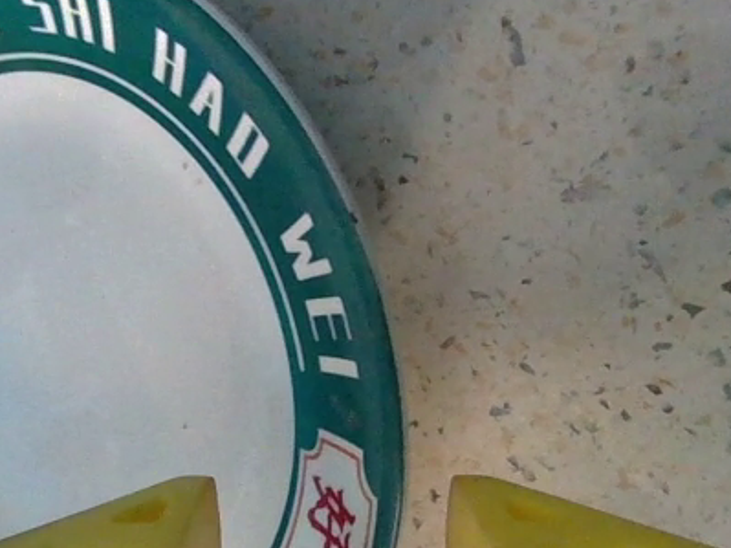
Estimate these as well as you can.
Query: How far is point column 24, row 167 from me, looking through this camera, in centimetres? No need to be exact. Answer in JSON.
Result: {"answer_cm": 15}
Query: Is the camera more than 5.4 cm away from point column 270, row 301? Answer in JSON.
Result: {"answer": true}
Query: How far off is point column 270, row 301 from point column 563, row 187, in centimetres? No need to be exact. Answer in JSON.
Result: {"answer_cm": 5}
